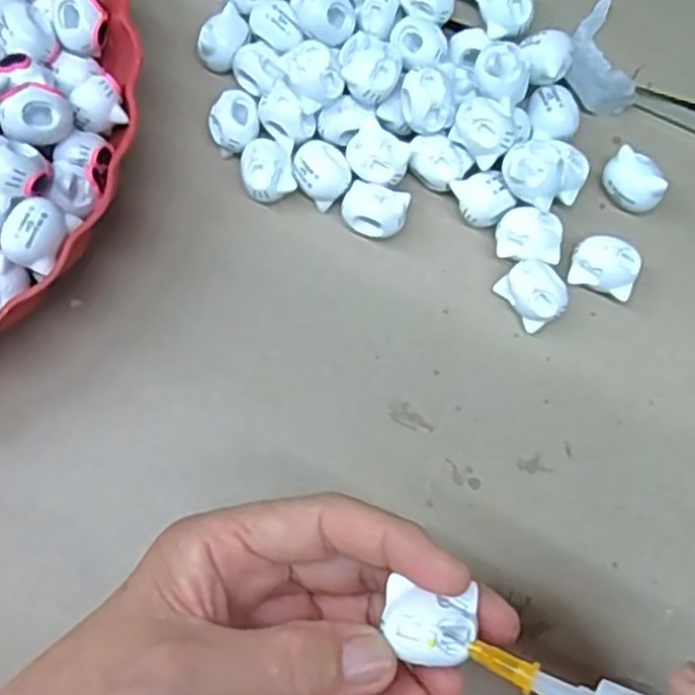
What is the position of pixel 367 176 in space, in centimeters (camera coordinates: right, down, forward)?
(0.8, -7.0, 31.1)

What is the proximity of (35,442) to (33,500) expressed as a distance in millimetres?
22

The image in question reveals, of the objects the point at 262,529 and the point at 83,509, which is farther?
the point at 83,509

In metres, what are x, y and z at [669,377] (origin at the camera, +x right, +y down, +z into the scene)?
(0.129, 0.012, 0.303)

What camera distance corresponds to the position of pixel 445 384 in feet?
0.986

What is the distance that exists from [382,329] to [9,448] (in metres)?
0.154

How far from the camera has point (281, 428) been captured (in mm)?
294

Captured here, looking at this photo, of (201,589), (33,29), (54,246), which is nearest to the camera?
(201,589)

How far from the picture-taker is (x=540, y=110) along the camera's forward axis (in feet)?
1.040

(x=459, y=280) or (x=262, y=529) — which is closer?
(x=262, y=529)

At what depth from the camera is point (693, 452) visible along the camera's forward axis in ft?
0.963

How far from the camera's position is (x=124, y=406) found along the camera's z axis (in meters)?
0.300

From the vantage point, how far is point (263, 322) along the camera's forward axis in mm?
310

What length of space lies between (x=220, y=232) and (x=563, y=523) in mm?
182

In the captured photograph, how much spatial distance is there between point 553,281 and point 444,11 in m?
0.128

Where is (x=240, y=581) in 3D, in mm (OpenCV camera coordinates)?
(-31, 67, 219)

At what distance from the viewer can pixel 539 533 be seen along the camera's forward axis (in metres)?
0.283

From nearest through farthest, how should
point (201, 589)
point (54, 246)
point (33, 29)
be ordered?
point (201, 589) < point (54, 246) < point (33, 29)

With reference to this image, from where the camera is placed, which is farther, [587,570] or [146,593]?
[587,570]

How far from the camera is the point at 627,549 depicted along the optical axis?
0.283m

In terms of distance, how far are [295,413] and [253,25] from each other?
0.174 meters

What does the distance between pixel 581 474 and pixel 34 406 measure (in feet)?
0.704

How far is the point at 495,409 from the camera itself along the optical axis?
11.70 inches
